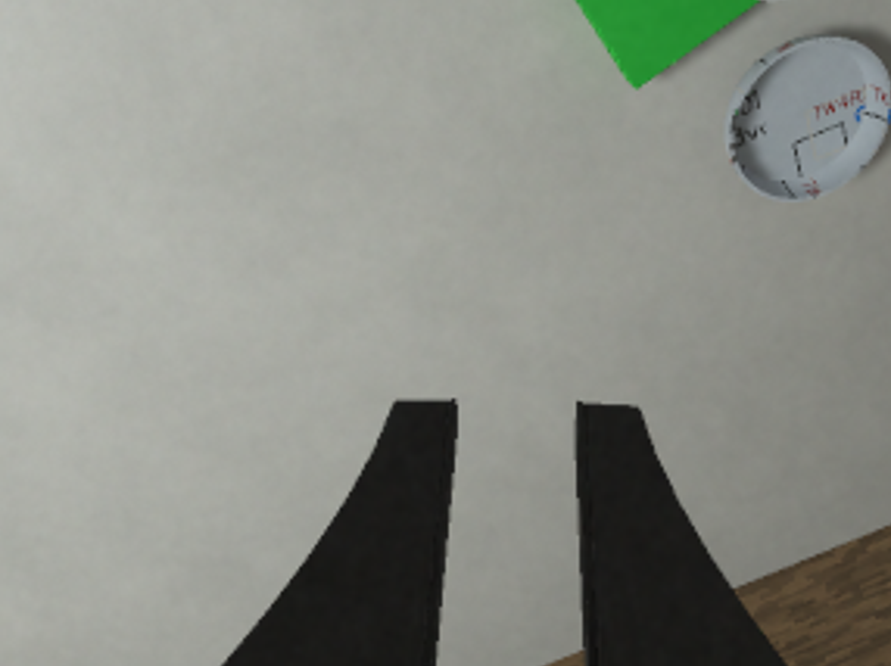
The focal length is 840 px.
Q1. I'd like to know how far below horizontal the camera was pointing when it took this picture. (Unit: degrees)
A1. 56 deg

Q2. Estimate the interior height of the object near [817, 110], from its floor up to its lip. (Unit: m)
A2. 0.011 metres

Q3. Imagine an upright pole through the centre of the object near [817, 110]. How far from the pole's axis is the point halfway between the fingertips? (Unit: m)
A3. 0.154 metres

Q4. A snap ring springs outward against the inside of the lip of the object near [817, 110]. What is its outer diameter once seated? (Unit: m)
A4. 0.061 metres

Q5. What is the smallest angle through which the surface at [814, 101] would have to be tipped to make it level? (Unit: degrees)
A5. 0 deg

